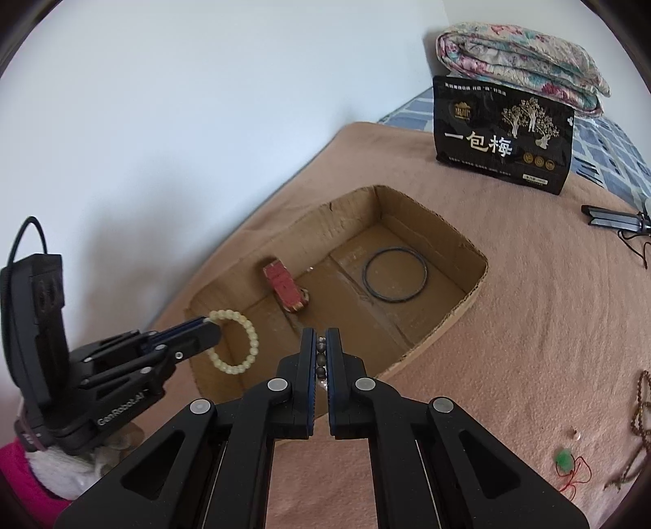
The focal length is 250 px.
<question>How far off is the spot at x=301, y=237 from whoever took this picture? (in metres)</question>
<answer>The spot at x=301, y=237 sits about 0.274 metres away.</answer>
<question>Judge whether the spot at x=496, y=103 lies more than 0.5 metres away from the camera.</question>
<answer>no</answer>
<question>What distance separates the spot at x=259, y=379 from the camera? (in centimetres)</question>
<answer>The spot at x=259, y=379 sits about 22.8 centimetres away.</answer>
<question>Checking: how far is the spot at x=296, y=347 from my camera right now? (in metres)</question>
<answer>Close to 0.239 metres.</answer>
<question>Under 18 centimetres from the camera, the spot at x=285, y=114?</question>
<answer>no</answer>
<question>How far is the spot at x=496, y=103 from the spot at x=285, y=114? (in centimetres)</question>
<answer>That's roughly 35.9 centimetres.</answer>
